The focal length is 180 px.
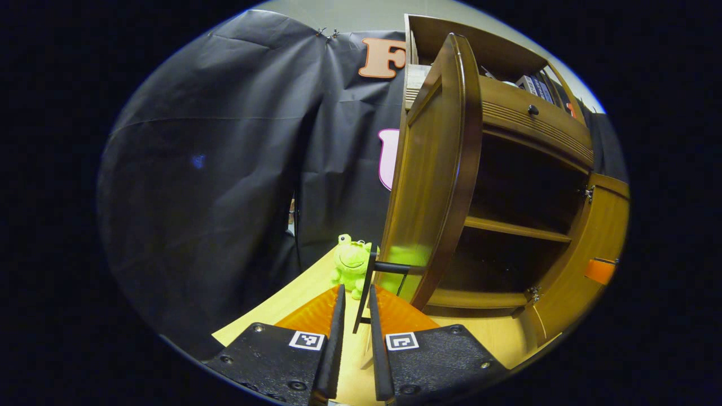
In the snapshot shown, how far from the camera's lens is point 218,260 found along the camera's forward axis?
439 millimetres

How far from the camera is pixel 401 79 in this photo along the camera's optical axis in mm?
659

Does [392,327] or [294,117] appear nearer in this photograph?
[392,327]

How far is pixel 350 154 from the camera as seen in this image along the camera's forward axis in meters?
0.728

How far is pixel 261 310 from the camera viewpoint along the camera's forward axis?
1.162 feet

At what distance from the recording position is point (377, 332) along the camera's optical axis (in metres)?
0.071

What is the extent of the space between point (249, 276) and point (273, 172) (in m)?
0.476

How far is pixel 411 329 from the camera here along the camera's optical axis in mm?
74

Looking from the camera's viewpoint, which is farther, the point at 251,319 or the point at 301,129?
the point at 301,129

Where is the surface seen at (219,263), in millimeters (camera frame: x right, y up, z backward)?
(-481, -226, -444)

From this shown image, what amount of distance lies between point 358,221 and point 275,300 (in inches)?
21.31

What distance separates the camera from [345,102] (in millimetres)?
689

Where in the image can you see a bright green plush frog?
(351,264)

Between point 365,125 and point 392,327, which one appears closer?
point 392,327

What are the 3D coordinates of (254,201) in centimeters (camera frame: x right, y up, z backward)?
(-36.5, 1.6, -54.4)

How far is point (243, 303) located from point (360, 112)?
1059mm

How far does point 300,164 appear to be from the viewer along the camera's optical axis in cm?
71.3

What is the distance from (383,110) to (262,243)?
32.58 inches
